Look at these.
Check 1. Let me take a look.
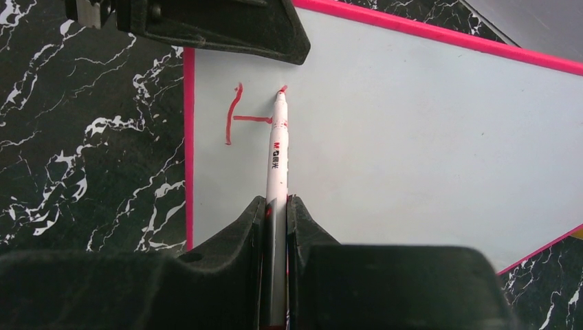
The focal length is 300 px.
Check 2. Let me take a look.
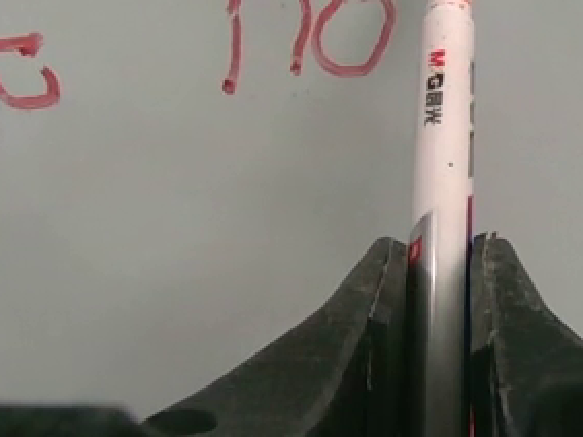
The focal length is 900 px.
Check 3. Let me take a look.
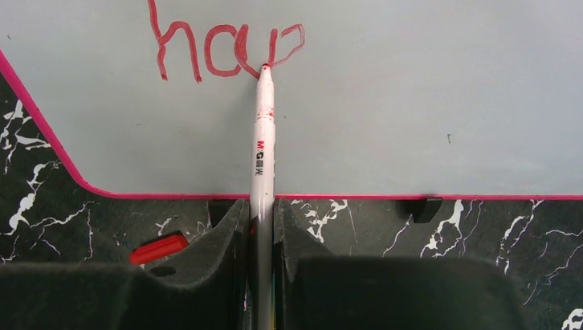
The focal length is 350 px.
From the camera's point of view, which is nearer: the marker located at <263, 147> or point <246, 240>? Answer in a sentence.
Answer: Point <246, 240> is closest.
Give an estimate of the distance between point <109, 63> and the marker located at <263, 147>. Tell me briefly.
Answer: Just about 8.2cm.
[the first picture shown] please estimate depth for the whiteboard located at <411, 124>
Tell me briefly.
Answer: 20.2cm, roughly.
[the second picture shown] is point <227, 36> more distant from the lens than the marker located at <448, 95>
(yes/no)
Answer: yes
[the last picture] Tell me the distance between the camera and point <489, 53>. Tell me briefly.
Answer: Roughly 16.6cm.
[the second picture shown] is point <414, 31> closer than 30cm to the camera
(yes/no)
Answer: yes
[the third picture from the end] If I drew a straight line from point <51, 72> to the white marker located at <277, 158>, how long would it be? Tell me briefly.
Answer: About 35.2cm apart.
